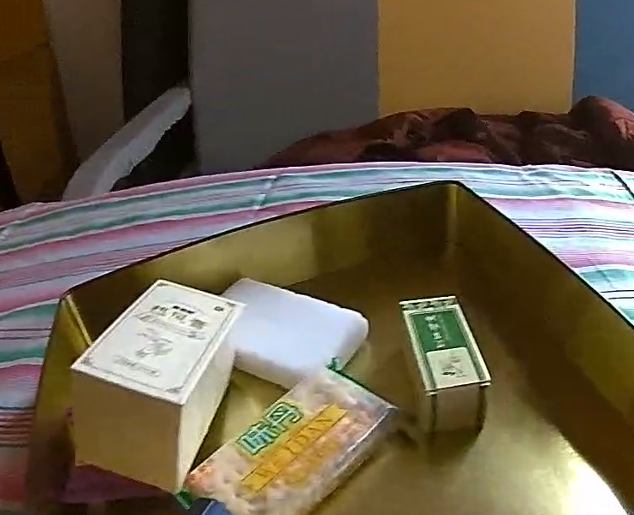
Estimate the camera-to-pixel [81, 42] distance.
approx. 127.2 centimetres

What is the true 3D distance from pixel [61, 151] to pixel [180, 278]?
approx. 121.7 centimetres

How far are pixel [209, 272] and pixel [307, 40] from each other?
approx. 76.3 centimetres

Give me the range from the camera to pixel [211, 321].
approx. 25.3 centimetres

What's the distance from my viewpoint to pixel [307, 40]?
approx. 96.9 centimetres

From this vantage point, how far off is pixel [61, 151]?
approx. 132.7 centimetres

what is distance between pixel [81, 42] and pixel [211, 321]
approx. 135.2 centimetres

